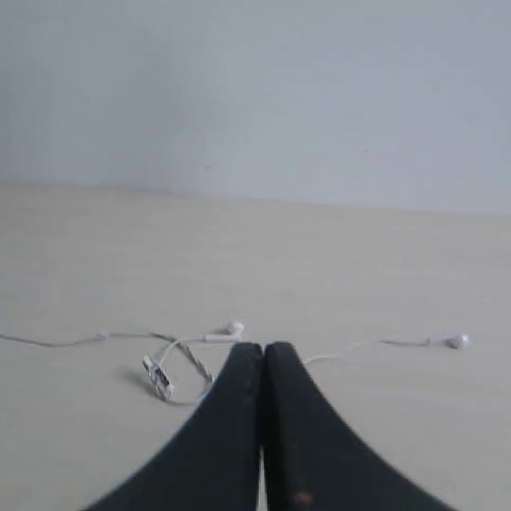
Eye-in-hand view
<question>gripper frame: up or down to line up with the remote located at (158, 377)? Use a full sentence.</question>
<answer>For pointing at the remote located at (158, 377), the required vertical shift in the gripper frame is down.</answer>
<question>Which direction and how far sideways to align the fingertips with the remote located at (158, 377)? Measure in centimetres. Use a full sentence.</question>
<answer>The left/right displacement of the remote located at (158, 377) relative to the tool tip is 7.5 centimetres left.</answer>
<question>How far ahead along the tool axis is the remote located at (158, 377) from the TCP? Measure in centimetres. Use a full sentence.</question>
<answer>The forward distance from the fingertips along the gripper's pointing direction to the remote located at (158, 377) is 24.1 centimetres.</answer>
